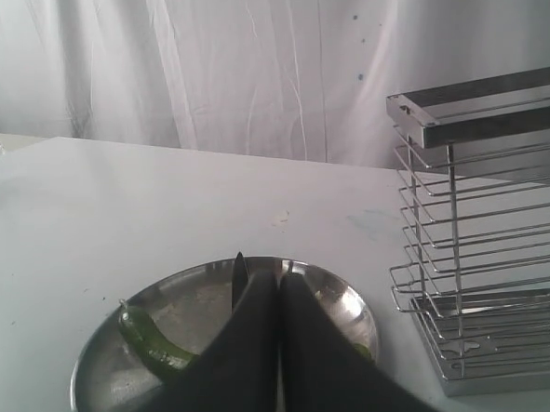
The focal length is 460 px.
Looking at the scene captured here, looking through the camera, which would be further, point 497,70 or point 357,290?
point 497,70

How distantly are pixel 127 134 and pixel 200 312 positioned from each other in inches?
32.79

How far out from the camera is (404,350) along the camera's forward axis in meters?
0.402

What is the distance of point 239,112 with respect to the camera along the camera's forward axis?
3.230 ft

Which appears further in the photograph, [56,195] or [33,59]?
[33,59]

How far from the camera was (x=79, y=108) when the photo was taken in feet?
3.987

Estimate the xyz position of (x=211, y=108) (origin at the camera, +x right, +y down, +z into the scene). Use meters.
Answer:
(-0.142, -0.219, 1.016)

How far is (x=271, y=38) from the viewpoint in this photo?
867 millimetres

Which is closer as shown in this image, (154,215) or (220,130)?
(154,215)

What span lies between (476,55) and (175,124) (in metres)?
0.674

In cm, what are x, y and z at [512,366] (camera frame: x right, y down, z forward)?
(18.4, 12.4, 36.8)

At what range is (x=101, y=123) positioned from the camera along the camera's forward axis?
3.954 feet

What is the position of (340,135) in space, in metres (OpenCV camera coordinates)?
(0.127, -0.138, 0.889)

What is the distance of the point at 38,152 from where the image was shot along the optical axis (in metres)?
1.181

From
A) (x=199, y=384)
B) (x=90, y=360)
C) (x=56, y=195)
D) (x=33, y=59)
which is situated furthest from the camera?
(x=33, y=59)

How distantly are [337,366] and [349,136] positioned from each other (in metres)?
0.832

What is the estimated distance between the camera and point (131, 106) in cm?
113.0

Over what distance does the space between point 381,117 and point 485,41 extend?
0.684ft

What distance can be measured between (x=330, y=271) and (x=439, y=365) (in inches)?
6.76

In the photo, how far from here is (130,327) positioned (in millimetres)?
441

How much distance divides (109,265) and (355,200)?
358mm

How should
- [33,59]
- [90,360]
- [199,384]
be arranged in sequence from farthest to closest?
[33,59], [90,360], [199,384]

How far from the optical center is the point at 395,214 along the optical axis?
0.636 meters
